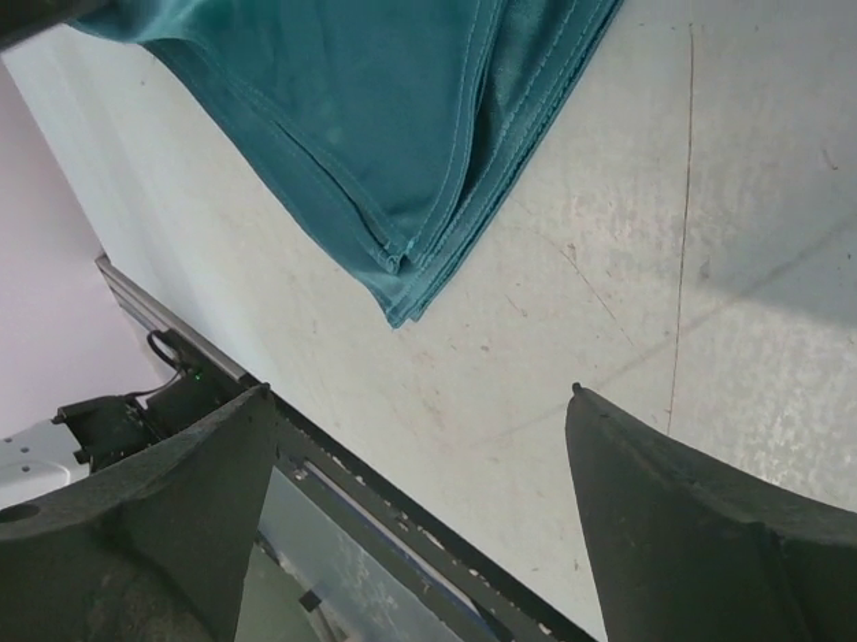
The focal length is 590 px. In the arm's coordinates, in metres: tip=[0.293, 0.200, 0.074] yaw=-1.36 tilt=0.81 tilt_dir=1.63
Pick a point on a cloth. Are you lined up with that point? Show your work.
Cloth: at (384, 101)
Where the gripper would land, going straight down: (569, 282)
Gap right in the image ≈ -0.079 m
Gap up in the image ≈ 0.032 m
Image right, in the arm's axes = (cos(yaw), sin(yaw)) = (cos(-1.36), sin(-1.36)) = (0.209, -0.978)
Image up, in the arm's axes = (-sin(yaw), cos(yaw)) = (0.978, 0.209)
Move = gap right * image right + gap up * image up = -0.079 * (0.209, -0.978) + 0.032 * (0.978, 0.209) = (0.015, 0.084) m
Target = tip + move = (0.293, 0.200) + (0.015, 0.084) = (0.308, 0.284) m
Distance to move = sqrt(0.015^2 + 0.084^2) = 0.085 m
Lined up (within 0.02 m)? 0.085 >= 0.02, so no
